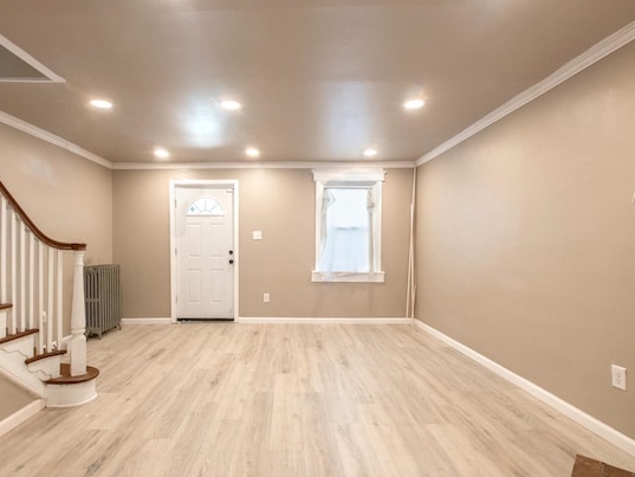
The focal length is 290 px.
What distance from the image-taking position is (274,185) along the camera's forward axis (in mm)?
4282

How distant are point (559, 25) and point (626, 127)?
0.69m

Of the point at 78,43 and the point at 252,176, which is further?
the point at 252,176

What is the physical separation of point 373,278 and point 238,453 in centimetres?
311

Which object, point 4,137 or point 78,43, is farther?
point 4,137

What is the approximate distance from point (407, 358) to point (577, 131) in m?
2.31

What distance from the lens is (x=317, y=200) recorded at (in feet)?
14.1

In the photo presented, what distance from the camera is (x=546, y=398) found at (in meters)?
2.25

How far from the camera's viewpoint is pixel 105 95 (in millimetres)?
2175

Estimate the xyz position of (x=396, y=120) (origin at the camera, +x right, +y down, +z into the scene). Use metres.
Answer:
(0.73, -1.12, 2.86)

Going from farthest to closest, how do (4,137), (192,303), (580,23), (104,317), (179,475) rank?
(192,303) → (104,317) → (4,137) → (580,23) → (179,475)

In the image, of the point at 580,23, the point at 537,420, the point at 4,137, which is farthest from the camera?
the point at 4,137

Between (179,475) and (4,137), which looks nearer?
(179,475)

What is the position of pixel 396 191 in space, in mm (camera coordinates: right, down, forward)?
(1132, -691, 4418)

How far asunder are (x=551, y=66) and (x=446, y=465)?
253 cm

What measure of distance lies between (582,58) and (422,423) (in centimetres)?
251

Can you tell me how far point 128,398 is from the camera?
2.08 meters

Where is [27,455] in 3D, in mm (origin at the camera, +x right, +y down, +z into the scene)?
(-1601, 1193, 1479)

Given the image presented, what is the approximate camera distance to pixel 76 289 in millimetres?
2102

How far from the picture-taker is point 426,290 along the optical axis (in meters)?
4.10

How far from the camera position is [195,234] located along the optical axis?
4.23 metres

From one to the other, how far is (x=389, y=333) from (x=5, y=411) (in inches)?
145

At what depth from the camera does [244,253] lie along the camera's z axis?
13.9ft
